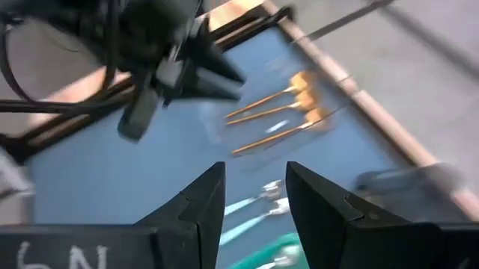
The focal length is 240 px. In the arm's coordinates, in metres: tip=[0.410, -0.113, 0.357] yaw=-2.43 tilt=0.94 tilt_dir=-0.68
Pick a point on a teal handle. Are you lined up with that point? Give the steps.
Teal handle: pixel (243, 227)
Spot straight below the gripper: (295, 254)
Error right in the picture ≈ -0.086 m
Error up in the picture ≈ 0.045 m
Picture right, in the arm's axes = (cos(yaw), sin(yaw)) = (cos(-2.43), sin(-2.43)) = (-0.757, -0.653)
Picture up, in the arm's axes = (-sin(yaw), cos(yaw)) = (0.653, -0.757)
Move = error right * picture right + error up * picture up = -0.086 * (-0.757, -0.653) + 0.045 * (0.653, -0.757) = (0.094, 0.022) m
New position = tip + move = (0.410, -0.113) + (0.094, 0.022) = (0.504, -0.091) m
Length of the move = sqrt(0.094^2 + 0.022^2) = 0.097 m
Lined up (within 0.02 m)? 0.097 >= 0.02, so no
